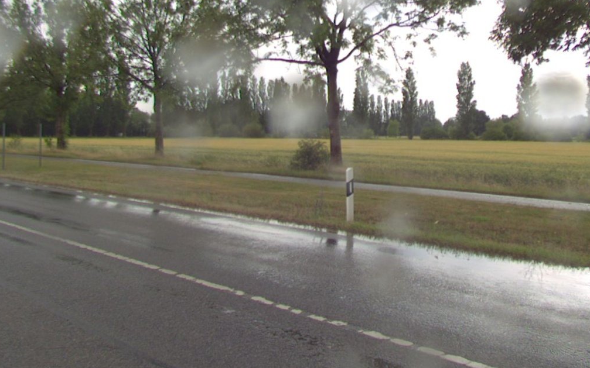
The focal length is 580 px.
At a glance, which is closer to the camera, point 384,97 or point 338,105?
point 338,105

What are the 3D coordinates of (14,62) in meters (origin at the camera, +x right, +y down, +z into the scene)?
(-20.70, -8.86, 44.59)

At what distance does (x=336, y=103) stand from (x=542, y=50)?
912cm

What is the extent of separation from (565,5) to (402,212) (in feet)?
18.0

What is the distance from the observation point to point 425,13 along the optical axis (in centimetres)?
2354

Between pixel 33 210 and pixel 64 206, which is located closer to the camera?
pixel 33 210

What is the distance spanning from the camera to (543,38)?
12.5m

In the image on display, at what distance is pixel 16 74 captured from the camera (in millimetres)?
43631

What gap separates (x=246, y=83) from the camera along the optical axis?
27.3 m

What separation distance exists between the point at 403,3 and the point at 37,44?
27.1 metres

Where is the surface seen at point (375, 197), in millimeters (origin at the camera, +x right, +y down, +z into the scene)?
(1979, 313, 14227)

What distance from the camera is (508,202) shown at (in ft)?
42.5

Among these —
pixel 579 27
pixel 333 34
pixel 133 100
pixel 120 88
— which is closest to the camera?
pixel 579 27

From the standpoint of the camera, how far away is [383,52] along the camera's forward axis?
2491 centimetres

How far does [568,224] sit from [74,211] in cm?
900

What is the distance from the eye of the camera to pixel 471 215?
1135cm

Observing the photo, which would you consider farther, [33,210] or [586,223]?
[33,210]

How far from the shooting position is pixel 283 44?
23.7 metres

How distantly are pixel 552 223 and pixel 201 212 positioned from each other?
22.2ft

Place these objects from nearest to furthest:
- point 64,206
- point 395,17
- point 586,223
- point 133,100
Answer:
point 586,223
point 64,206
point 395,17
point 133,100

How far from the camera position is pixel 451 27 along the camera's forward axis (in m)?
23.8

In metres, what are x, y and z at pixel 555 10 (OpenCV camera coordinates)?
(5.73, -3.69, 12.14)

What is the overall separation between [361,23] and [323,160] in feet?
19.4
